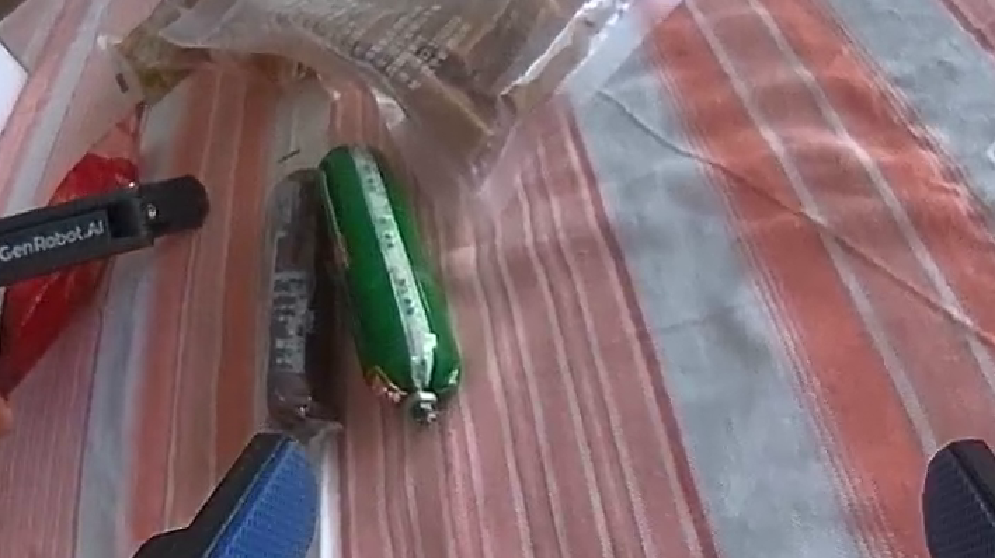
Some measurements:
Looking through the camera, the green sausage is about 20 centimetres away.
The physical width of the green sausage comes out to 2 centimetres.
